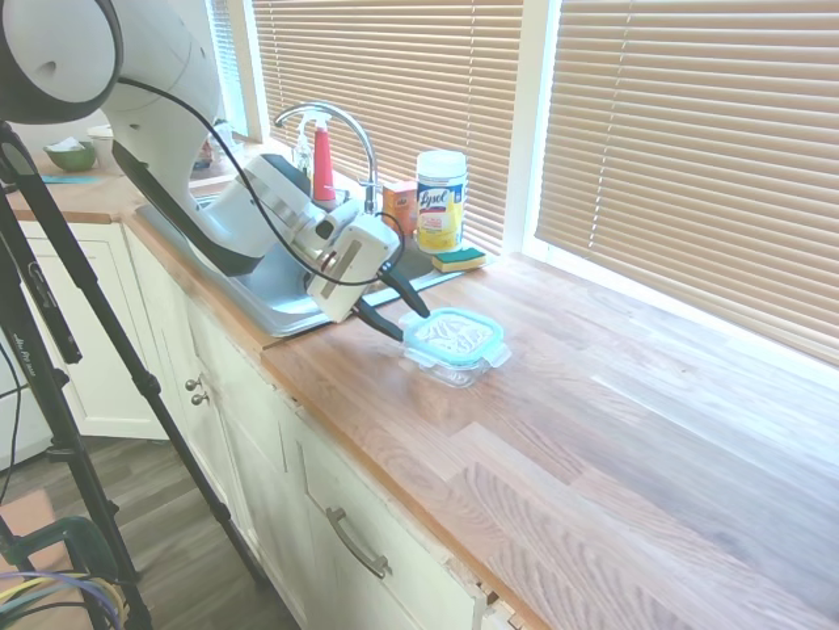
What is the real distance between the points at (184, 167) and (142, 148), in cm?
4.4
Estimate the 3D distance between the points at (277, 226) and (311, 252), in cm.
8.2
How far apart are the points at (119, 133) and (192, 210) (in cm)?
11.3
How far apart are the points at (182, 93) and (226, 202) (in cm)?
21.0
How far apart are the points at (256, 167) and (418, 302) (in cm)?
29.0
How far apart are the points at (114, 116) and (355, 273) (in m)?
0.38
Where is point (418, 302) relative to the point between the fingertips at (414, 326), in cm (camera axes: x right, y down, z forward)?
0.6, -3.6, -3.6
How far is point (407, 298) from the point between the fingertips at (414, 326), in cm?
5.8
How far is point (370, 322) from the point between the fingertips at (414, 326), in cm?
7.6
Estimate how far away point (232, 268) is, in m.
0.68
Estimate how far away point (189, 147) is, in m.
0.53
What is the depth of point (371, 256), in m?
0.75
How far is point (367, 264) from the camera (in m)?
0.76
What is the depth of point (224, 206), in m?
0.67
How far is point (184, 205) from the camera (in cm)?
58.4
